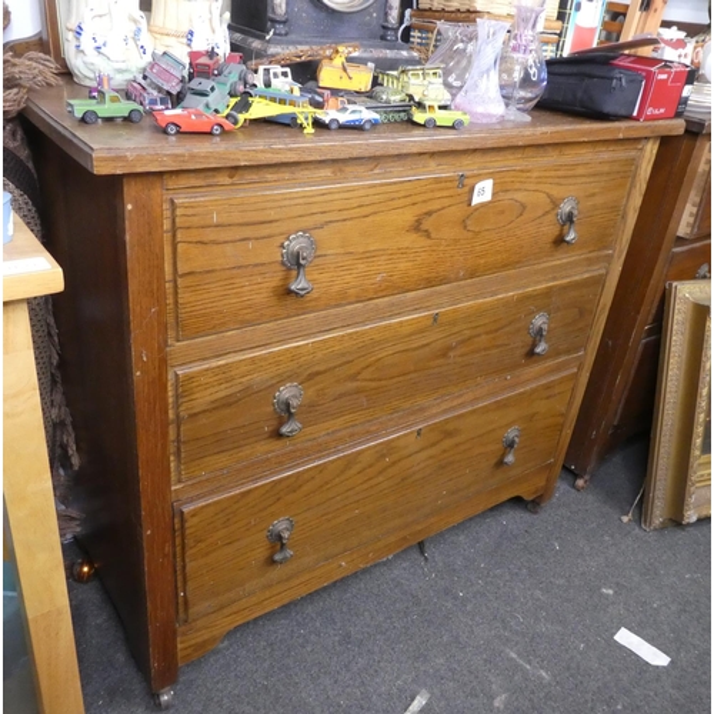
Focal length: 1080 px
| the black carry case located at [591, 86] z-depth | 1.85 metres. |
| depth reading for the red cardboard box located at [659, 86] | 1.86 metres. |
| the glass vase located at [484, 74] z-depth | 1.78 metres. |
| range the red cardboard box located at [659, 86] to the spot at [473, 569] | 1.01 metres. |
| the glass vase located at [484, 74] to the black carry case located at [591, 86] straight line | 0.21 metres. |
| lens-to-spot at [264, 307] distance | 1.62 metres. |
